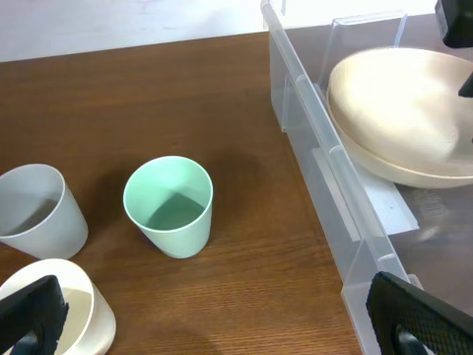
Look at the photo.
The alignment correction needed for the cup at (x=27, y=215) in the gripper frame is 198 mm left and 106 mm down.
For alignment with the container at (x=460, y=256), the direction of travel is right.
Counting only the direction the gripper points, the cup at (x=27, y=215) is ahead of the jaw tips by 206 mm.
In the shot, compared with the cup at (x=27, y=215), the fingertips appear lower.
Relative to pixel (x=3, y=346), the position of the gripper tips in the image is higher.
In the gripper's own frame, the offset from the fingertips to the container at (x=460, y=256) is 233 mm right, 130 mm down and 171 mm forward.
